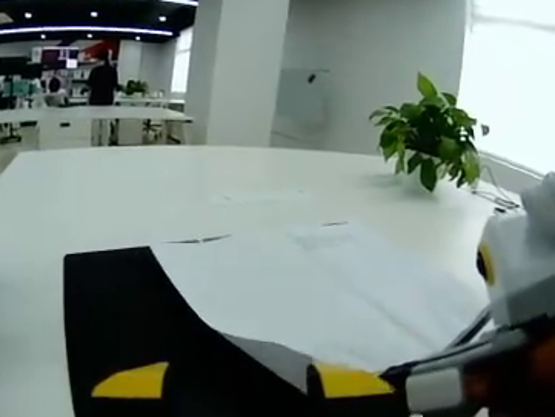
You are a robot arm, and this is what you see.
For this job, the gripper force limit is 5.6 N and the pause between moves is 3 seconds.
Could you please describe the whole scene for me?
A pale table fills much of the view, with a white sheet-like item lying on it and a green leafy plant towards the right. Black and yellow gripper parts show at the bottom, and part of a robot arm appears on the right. Behind the table there is a white column and an office-like area with a person in dark clothing.

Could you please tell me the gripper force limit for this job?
The gripper force limit is 5.6 N.

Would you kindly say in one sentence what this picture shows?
It shows a robot's view of a pale table with a white sheet-like item and a green plant on it, in a bright office-like room.

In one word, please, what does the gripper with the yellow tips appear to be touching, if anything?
Fabric

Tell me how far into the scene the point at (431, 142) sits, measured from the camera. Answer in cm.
90.0 centimetres

